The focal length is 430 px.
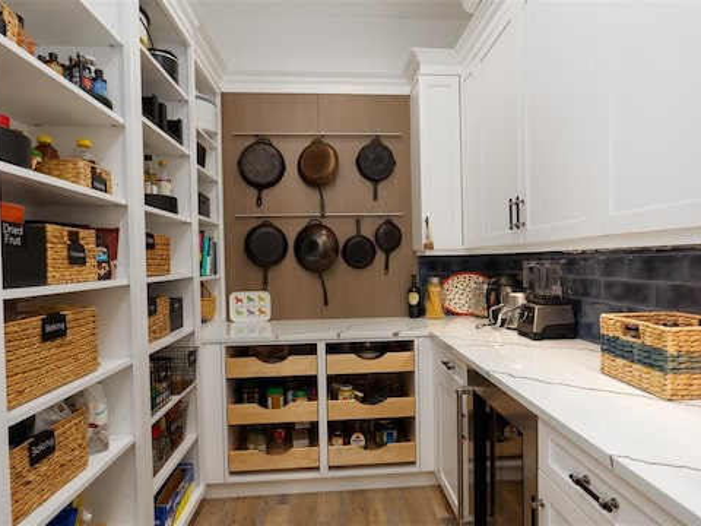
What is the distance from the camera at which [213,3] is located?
2.68m

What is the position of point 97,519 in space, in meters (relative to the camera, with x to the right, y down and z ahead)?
(-0.86, 0.88, 1.49)

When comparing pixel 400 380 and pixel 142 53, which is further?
pixel 400 380

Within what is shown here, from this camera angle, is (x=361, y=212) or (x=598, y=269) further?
(x=361, y=212)

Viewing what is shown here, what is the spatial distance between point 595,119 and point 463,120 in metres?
1.26

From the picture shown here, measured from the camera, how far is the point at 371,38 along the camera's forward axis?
9.35ft

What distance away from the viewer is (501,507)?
4.75 feet

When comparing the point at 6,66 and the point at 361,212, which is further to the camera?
the point at 361,212

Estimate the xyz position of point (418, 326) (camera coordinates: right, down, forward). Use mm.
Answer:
(393, 366, 2448)

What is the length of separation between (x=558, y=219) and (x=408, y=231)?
1.38 m

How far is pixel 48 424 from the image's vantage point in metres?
1.18

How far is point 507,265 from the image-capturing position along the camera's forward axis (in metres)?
2.70

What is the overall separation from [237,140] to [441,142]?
1.29 meters

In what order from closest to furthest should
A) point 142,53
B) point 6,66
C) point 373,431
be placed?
point 6,66, point 142,53, point 373,431

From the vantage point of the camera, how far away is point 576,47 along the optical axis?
1.35 meters

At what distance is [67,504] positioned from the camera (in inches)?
48.4

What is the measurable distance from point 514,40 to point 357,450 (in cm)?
212

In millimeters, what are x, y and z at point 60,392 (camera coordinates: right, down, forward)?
(-738, 330, 1115)

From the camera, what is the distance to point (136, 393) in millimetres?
1465

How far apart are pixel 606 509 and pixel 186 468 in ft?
6.41

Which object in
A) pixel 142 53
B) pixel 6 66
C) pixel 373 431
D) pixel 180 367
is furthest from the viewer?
pixel 373 431

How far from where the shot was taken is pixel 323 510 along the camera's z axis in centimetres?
218

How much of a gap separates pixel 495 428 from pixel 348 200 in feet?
5.68
